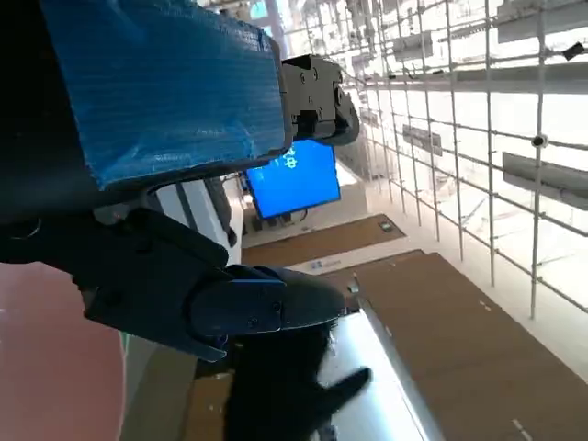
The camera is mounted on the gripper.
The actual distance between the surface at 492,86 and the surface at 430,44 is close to 3.4 ft.
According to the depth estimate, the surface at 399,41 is 13.7 ft from the camera.
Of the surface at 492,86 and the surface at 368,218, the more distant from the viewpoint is the surface at 368,218.
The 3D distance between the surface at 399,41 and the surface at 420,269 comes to 8.7 ft.
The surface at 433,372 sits 8.0 ft from the camera.
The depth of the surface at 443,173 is 13.1 ft.
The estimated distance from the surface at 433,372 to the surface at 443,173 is 7.6 ft.
